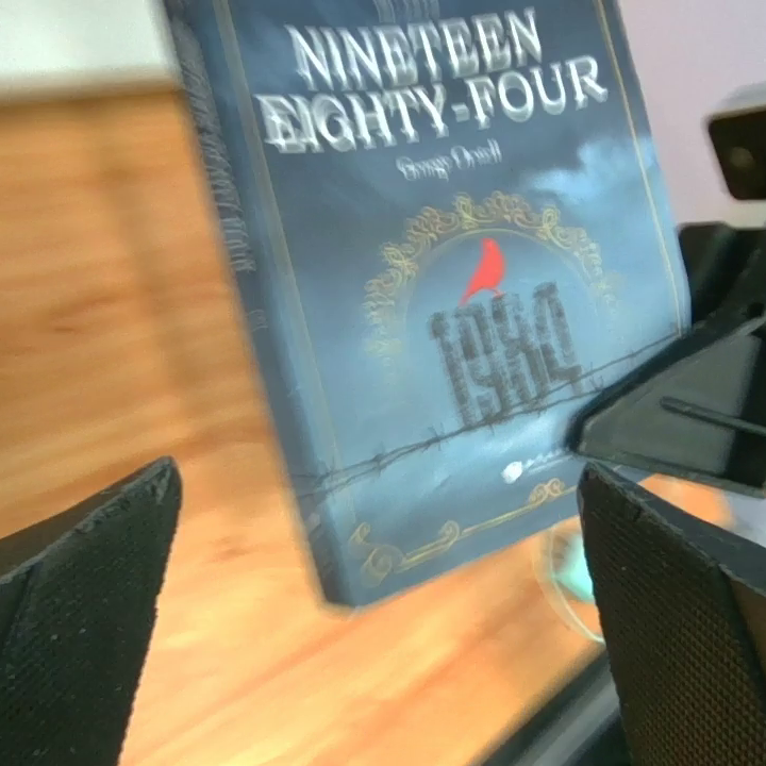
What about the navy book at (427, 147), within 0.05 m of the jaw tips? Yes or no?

No.

